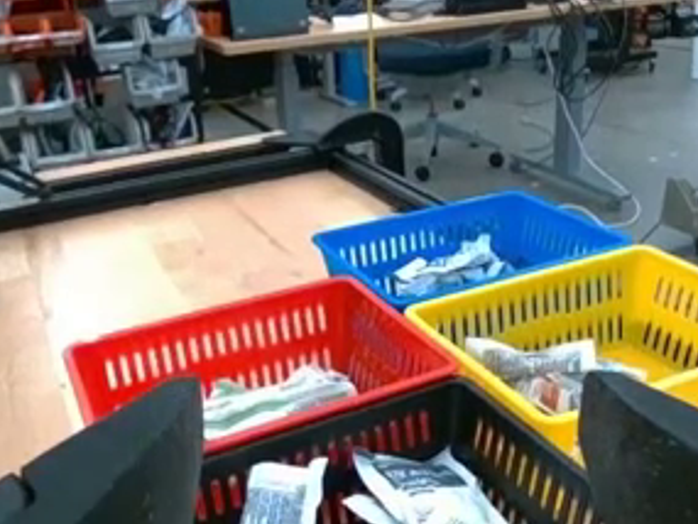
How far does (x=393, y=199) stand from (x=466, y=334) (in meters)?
0.31

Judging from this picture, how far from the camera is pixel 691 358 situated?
0.41 meters

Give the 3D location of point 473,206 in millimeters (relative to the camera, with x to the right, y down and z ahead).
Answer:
(79, -35, 518)

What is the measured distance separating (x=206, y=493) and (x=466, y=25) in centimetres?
241.5

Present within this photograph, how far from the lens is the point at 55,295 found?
0.56 m

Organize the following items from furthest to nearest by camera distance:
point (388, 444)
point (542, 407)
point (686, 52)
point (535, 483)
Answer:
1. point (686, 52)
2. point (542, 407)
3. point (388, 444)
4. point (535, 483)

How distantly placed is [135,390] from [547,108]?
3.95 m

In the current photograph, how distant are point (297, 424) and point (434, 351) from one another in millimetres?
75

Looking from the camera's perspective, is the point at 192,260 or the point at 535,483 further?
the point at 192,260

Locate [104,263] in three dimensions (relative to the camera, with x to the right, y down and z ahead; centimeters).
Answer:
(-19.3, 0.1, 61.6)

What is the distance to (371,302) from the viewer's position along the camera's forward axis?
1.302ft

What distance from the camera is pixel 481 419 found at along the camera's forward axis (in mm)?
317

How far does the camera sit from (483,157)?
3.58 m

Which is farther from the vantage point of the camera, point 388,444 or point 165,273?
point 165,273

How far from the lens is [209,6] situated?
2468 millimetres

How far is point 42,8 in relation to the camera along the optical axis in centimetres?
221.5

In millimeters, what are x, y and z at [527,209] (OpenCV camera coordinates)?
(114, -34, 519)

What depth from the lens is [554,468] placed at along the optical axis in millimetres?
281

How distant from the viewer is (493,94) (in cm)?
447.9

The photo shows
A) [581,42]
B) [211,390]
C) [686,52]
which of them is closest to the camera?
[211,390]

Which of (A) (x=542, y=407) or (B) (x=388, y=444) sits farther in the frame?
(A) (x=542, y=407)

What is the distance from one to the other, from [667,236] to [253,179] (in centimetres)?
214.6

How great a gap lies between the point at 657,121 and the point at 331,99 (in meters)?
1.53
